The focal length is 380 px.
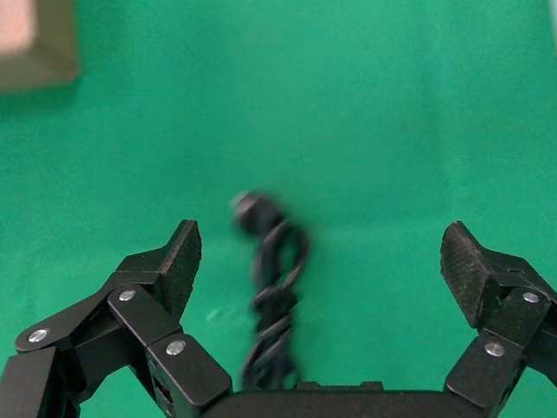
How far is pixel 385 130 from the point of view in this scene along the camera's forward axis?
1.008 ft

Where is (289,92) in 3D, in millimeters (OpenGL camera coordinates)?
(10, 97, -317)

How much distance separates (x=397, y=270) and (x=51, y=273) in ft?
0.942

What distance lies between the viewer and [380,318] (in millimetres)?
294

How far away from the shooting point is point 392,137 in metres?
0.306

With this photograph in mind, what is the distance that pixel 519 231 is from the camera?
291 millimetres

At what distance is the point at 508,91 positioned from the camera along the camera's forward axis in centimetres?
29.9

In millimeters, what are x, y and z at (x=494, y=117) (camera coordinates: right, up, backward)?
(177, 74, -299)

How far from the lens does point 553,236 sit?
11.36 inches

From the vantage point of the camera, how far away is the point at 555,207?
0.290 meters

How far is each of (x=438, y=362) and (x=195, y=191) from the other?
0.782 ft

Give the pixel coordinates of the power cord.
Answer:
(276,292)

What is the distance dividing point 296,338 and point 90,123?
0.826 feet

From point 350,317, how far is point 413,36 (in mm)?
237

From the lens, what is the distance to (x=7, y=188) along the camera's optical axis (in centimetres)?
33.7
